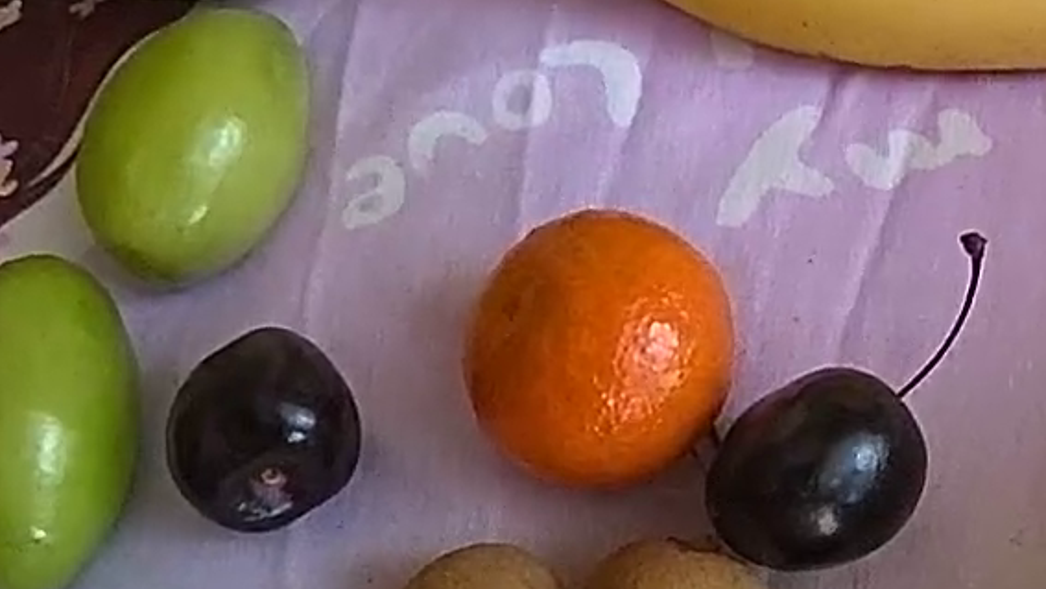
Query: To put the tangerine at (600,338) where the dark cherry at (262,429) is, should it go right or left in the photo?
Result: Left.
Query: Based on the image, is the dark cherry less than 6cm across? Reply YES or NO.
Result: YES.
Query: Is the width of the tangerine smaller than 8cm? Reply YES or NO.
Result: YES.
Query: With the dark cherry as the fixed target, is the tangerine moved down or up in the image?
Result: Down.
